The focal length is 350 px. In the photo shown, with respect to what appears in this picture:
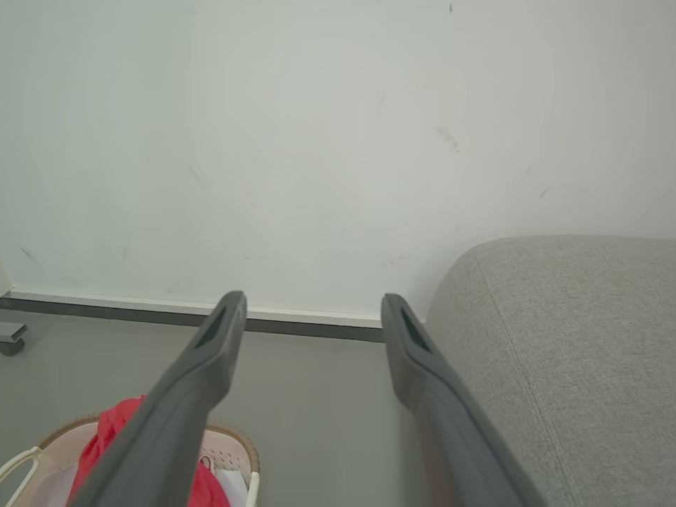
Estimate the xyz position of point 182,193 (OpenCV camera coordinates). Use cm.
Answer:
(-28.9, -11.1, 63.3)

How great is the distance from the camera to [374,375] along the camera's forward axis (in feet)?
2.226

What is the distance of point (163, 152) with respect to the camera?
59.8 cm

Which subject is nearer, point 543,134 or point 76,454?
point 76,454

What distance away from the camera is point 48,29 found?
515mm

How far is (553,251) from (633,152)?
260 mm

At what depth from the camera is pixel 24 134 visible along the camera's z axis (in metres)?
0.604

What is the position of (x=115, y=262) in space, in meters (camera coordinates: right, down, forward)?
(-0.493, 0.018, 0.732)

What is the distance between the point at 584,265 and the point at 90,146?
0.772 meters

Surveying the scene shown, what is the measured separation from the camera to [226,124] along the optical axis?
56.4 cm

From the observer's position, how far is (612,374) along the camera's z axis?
25.6cm

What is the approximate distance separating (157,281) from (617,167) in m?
0.870

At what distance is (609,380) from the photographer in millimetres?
253

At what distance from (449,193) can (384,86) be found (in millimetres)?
195

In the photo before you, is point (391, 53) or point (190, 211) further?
point (190, 211)

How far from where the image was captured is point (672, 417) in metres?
0.218

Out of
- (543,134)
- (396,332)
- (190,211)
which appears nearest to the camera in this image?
(396,332)

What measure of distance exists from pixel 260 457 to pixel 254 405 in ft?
0.336

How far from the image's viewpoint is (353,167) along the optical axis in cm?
57.8

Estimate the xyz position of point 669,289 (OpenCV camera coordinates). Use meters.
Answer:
(0.304, 0.033, 0.318)

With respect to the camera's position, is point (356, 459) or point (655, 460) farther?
point (356, 459)

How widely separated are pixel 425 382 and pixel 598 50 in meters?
0.581

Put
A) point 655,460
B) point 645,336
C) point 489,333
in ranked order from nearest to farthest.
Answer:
point 655,460 → point 645,336 → point 489,333
